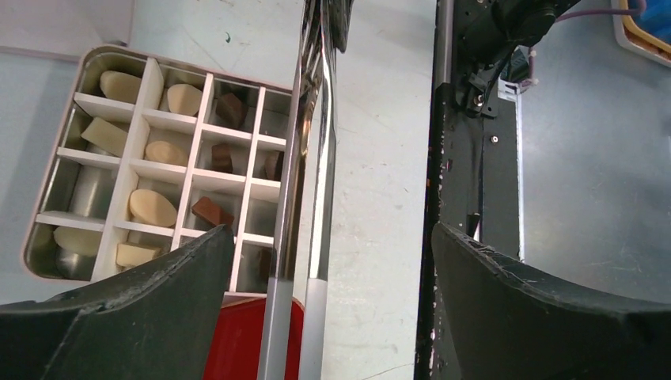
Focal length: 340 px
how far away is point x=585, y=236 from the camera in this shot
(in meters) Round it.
0.47
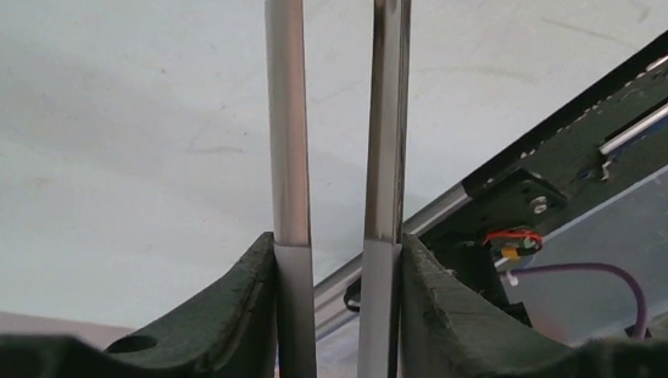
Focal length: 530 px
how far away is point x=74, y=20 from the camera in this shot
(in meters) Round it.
0.23
